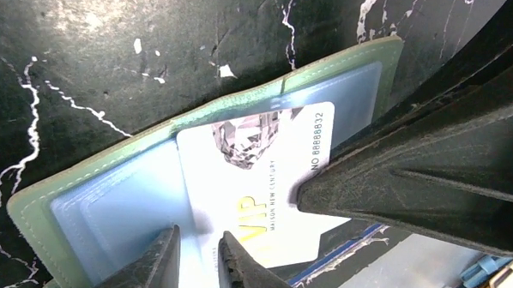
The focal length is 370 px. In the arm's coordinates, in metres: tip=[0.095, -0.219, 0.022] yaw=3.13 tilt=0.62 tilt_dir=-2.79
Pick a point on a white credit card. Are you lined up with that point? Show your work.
White credit card: at (252, 155)
Going straight down, the gripper lands at: (191, 229)
Offset right in the picture ~ 0.024 m
Offset up in the picture ~ 0.030 m
Picture right, in the arm's axes = (cos(yaw), sin(yaw)) = (cos(3.13), sin(3.13)) = (-1.000, 0.012)
Picture up, in the arm's axes = (-sin(yaw), cos(yaw)) = (-0.012, -1.000)
Move = offset right * picture right + offset up * picture up = 0.024 * (-1.000, 0.012) + 0.030 * (-0.012, -1.000) = (-0.024, -0.030) m
New position = tip + move = (0.095, -0.219) + (-0.024, -0.030) = (0.071, -0.249) m
Length of the move = sqrt((-0.024)**2 + (-0.030)**2) = 0.038 m
Lined up (within 0.02 m)? 0.038 >= 0.02, so no
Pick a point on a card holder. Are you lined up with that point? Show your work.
Card holder: at (91, 215)
Going straight down, the gripper lands at: (191, 229)
Offset right in the picture ~ -0.036 m
Offset up in the picture ~ 0.024 m
Picture right, in the arm's axes = (cos(yaw), sin(yaw)) = (cos(3.13), sin(3.13)) = (-1.000, 0.012)
Picture up, in the arm's axes = (-sin(yaw), cos(yaw)) = (-0.012, -1.000)
Move = offset right * picture right + offset up * picture up = -0.036 * (-1.000, 0.012) + 0.024 * (-0.012, -1.000) = (0.036, -0.024) m
New position = tip + move = (0.095, -0.219) + (0.036, -0.024) = (0.131, -0.243) m
Length of the move = sqrt(0.036**2 + (-0.024)**2) = 0.043 m
Lined up (within 0.02 m)? 0.043 >= 0.02, so no
